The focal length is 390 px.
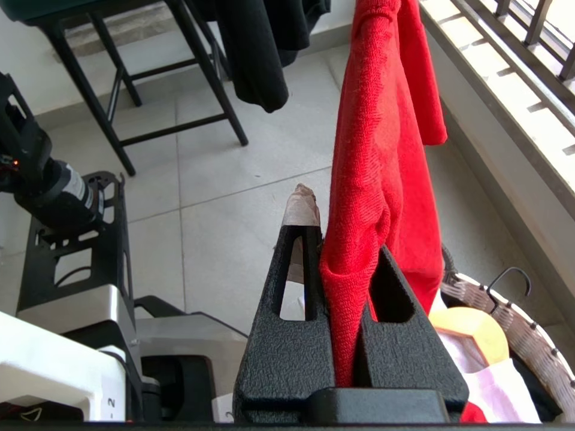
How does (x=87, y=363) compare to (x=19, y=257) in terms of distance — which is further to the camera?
(x=19, y=257)

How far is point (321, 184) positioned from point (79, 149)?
97.3cm

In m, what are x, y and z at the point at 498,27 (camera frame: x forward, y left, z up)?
(0.919, -0.507, 0.452)

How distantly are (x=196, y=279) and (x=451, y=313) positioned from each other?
705 millimetres

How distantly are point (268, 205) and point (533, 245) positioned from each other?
0.685 m

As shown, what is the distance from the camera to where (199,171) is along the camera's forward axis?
129.3 centimetres

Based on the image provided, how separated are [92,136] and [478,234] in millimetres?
1417

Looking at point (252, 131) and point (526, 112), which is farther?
point (252, 131)

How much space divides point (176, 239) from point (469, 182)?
2.763 ft

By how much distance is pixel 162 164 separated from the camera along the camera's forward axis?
1344 mm

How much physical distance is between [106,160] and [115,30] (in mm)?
453

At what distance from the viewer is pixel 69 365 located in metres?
0.383

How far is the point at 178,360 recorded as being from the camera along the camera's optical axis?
27.09 inches

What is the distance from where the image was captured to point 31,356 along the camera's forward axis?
13.28 inches

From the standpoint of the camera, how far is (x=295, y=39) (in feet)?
2.052

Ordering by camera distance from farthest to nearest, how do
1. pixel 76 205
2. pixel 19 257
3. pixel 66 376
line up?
pixel 19 257, pixel 76 205, pixel 66 376

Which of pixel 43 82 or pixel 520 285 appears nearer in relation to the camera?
pixel 520 285

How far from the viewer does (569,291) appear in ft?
2.515

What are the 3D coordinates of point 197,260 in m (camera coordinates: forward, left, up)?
(1.096, 0.253, -0.125)

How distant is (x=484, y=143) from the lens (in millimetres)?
952

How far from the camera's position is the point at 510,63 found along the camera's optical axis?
2.907ft

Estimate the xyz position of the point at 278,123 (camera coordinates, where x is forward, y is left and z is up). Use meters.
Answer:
(1.353, 0.030, 0.322)

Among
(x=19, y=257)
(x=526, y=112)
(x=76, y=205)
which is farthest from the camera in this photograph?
(x=19, y=257)
